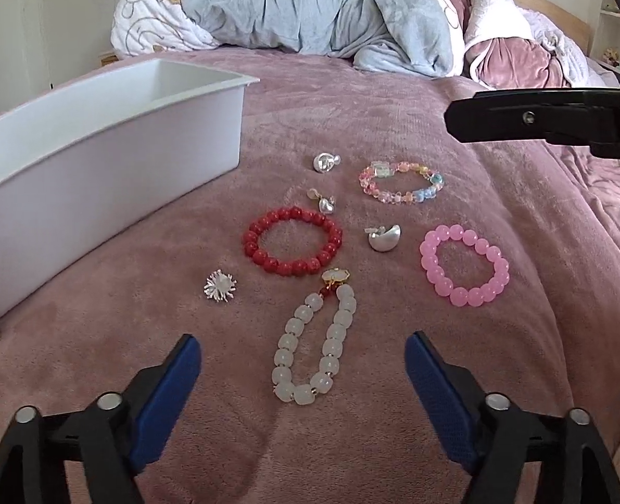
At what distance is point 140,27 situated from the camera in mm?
683

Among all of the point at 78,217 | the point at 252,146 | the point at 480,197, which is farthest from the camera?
the point at 252,146

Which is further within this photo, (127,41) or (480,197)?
(127,41)

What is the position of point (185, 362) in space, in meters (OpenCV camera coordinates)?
(-0.041, 0.036, 0.095)

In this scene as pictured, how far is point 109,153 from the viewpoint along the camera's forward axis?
18.0 centimetres

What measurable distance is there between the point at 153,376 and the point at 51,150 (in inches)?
6.12

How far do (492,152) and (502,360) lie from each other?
317mm

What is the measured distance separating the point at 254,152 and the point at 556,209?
0.334m

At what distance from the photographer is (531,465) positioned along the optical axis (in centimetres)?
10.8

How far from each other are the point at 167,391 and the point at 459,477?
131 millimetres

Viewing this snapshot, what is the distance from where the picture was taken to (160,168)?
230 mm

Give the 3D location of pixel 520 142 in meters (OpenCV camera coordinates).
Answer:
(0.315, -0.163, 0.381)

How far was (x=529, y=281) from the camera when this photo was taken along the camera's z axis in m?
0.204

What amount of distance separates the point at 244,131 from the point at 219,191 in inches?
5.53

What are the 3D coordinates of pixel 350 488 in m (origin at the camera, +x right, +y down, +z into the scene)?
(0.019, 0.104, 0.112)

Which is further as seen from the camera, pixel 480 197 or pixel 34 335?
pixel 480 197

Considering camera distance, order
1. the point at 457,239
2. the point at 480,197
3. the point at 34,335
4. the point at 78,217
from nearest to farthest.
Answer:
1. the point at 34,335
2. the point at 78,217
3. the point at 457,239
4. the point at 480,197

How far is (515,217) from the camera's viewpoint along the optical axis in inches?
10.79

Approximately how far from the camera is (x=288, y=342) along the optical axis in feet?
0.556

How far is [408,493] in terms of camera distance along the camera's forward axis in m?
0.107

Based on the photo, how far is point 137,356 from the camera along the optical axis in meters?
0.148

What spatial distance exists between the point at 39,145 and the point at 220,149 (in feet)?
0.684
